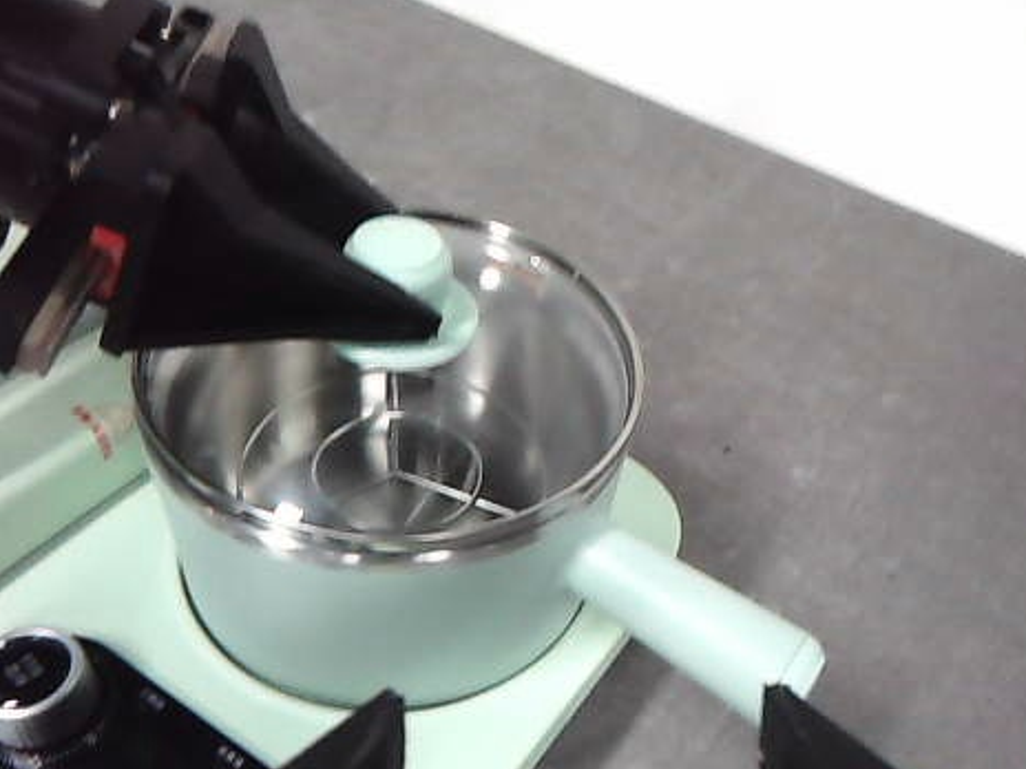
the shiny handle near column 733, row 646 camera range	29 cm
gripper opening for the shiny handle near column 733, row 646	3 cm
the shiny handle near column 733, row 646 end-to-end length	8 cm
